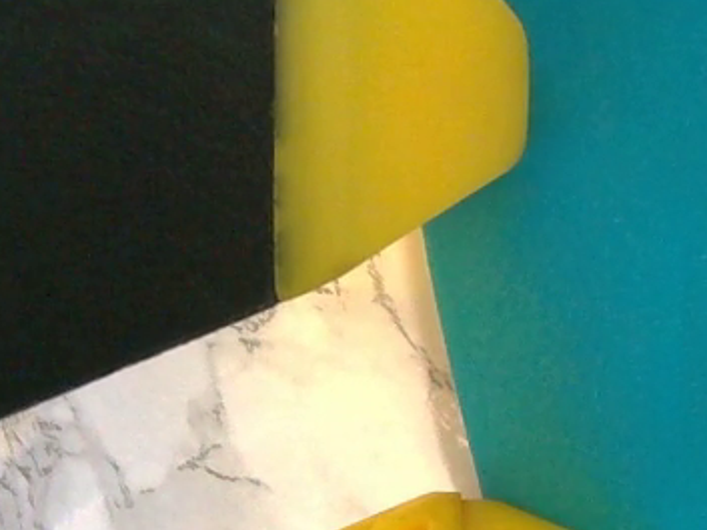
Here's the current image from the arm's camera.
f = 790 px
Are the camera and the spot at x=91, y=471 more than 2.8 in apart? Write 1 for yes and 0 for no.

1

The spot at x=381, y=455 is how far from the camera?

0.104 m.

